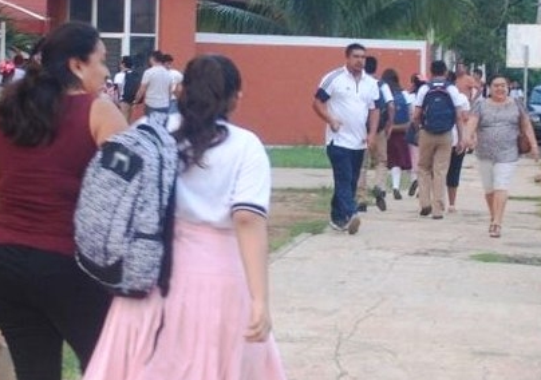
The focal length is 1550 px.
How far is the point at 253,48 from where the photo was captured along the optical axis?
113 feet

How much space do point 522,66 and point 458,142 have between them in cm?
2009

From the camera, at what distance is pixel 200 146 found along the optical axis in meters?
5.14

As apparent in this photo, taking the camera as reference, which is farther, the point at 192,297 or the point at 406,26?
the point at 406,26

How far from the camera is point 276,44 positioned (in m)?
34.6

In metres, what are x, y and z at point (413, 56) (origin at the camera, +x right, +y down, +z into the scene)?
(3.24, -3.04, 35.47)

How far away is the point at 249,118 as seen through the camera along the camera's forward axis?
35.1 m

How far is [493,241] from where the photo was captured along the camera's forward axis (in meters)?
15.6

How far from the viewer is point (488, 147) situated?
51.1ft

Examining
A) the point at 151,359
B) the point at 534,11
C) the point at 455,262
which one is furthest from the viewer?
the point at 534,11

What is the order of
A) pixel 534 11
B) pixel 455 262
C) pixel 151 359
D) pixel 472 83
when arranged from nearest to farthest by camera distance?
1. pixel 151 359
2. pixel 455 262
3. pixel 472 83
4. pixel 534 11

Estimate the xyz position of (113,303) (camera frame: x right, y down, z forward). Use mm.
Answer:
(-524, 377, 5154)

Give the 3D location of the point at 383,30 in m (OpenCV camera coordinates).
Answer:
(2.67, -3.78, 36.75)

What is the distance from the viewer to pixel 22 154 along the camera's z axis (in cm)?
536

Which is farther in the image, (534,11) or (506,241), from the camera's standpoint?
(534,11)

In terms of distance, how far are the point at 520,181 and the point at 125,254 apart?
71.1ft

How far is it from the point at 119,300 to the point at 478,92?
17.6m

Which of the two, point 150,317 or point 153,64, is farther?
point 153,64

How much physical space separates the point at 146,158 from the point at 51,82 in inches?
22.6

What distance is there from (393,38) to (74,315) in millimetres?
33240

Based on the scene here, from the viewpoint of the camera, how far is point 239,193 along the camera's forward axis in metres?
5.11

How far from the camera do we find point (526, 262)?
45.9 feet

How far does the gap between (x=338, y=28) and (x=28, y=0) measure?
876 centimetres
